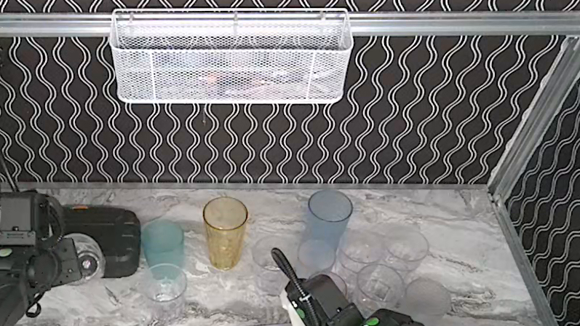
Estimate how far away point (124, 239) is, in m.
1.07
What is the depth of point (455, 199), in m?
1.21
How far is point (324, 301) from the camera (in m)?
0.69
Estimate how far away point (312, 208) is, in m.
1.01
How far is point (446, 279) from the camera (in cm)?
106.8
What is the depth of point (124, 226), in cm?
107.6
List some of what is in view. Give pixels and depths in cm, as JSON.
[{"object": "tall blue plastic cup", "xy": [329, 211], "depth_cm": 99.4}, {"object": "tall yellow plastic cup", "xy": [225, 227], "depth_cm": 97.5}, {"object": "clear glass", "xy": [406, 245], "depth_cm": 107.0}]
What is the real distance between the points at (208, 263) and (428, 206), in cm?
51.0
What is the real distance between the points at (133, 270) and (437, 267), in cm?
60.9
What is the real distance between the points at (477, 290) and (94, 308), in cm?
74.0
